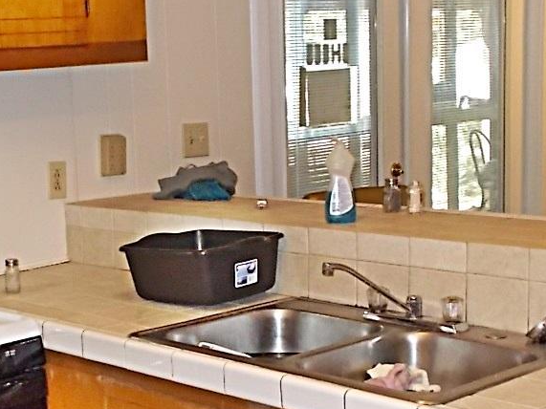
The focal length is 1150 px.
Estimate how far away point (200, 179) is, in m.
3.552
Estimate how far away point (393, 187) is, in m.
3.049
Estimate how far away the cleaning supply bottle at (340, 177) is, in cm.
291.2
